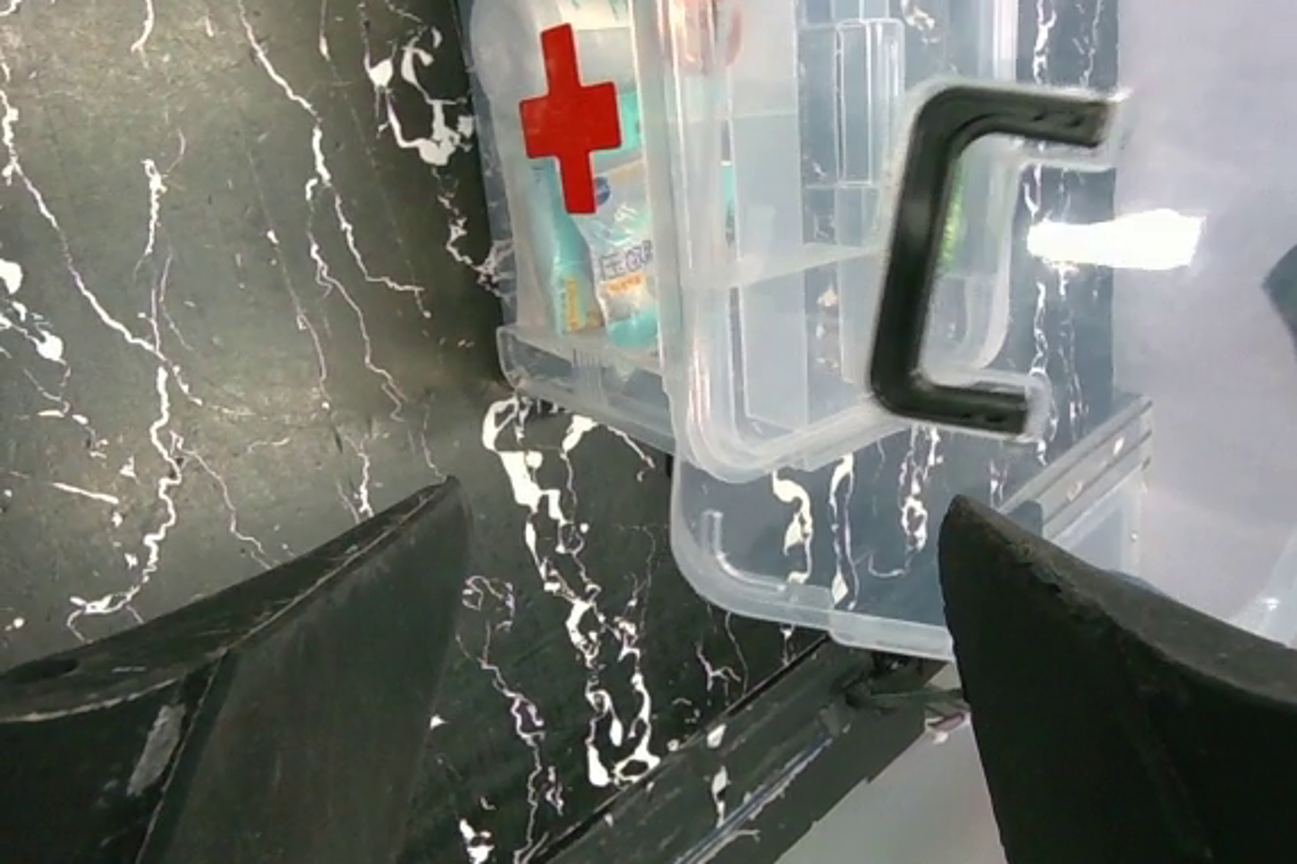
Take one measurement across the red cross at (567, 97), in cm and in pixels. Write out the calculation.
True size ≈ 5.7 cm
Endpoints: (558, 28), (583, 215)
Apparent size = √((583 - 558)² + (215 - 28)²) = 189 px
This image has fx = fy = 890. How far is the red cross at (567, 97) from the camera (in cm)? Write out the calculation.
Distance = focal length · true size / apparent size = 890 · 5.7 / 189 = 26.8 cm
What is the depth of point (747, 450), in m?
0.265
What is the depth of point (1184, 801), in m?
0.070
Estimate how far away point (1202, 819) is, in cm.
6.8
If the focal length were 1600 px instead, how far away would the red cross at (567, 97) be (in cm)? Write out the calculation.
Distance = focal length · true size / apparent size = 1600 · 5.7 / 189 = 48.3 cm
